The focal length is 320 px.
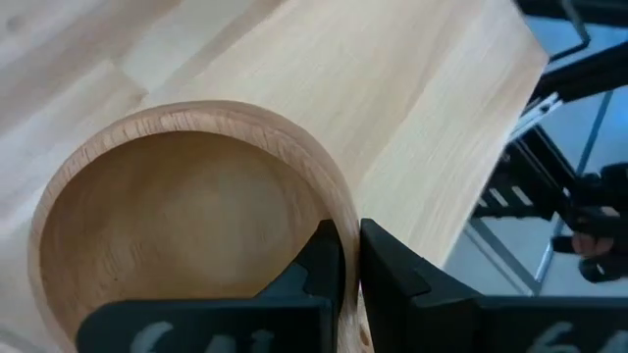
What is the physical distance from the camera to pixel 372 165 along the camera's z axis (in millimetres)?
204

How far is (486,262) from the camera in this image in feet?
5.017

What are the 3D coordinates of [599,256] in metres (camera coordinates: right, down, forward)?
(0.365, 0.099, 0.407)

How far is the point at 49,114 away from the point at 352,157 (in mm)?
246

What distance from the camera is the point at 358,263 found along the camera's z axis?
3.57 inches

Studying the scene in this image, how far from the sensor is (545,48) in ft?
0.972

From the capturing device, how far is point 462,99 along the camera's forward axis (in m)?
0.245

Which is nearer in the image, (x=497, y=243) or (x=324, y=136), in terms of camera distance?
(x=324, y=136)

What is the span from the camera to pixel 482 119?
25.2 centimetres

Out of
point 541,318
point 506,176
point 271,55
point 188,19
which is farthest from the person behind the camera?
point 506,176

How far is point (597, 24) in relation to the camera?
30.0cm

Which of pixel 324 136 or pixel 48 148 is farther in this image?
pixel 48 148

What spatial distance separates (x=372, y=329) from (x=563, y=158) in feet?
1.907

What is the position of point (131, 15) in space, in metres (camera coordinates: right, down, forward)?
(-0.167, -0.149, 0.284)

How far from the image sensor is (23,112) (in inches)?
9.66

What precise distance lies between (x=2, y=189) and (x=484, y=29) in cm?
39.7

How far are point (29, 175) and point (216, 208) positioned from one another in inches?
8.18

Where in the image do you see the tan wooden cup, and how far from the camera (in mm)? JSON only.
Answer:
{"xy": [187, 226], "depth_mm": 138}
